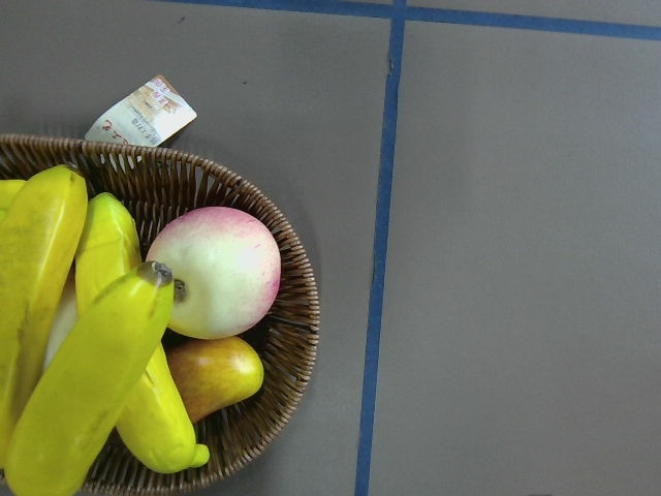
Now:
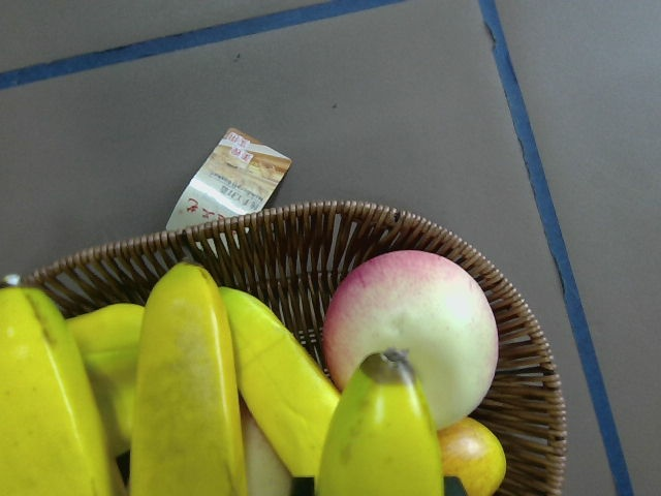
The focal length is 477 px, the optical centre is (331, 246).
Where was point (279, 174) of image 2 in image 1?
[183, 122]
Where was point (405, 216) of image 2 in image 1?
[244, 184]
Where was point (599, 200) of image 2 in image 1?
[427, 224]
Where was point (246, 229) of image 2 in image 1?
[128, 156]
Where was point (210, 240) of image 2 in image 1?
[101, 155]
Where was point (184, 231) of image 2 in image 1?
[81, 143]
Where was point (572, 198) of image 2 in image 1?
[406, 215]
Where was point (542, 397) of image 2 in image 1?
[303, 348]
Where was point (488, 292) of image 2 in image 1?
[289, 261]
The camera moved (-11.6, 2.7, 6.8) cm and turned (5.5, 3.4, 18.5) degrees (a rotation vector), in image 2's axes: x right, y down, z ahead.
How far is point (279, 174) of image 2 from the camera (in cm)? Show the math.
In image 1: (183, 122)
Lens distortion: small
Corrected for the turn = (183, 122) rotated by (-5.5, -3.4, -18.5) degrees = (129, 225)
Shift in x = 129 − 279 = -150 px
Pixels from centre = 129 − 331 = -202 px
Depth = (focal length × move right − pixels from centre × move ahead) ÷ shift = (477 × (-11.6) − (-202) × 6.8) ÷ (-150) = (-5533.2 − (-1373.6)) ÷ (-150) = -4159.6 ÷ (-150) = 27.7 cm
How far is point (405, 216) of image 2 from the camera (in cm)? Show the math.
In image 1: (244, 184)
Lens distortion: small
Corrected for the turn = (244, 184) rotated by (-5.5, -3.4, -18.5) degrees = (207, 264)
Shift in x = 207 − 405 = -198 px
Pixels from centre = 207 − 331 = -124 px
Depth = (focal length × move right − pixels from centre × move ahead) ÷ shift = (477 × (-11.6) − (-124) × 6.8) ÷ (-198) = (-5533.2 − (-843.2)) ÷ (-198) = -4690 ÷ (-198) = 23.7 cm
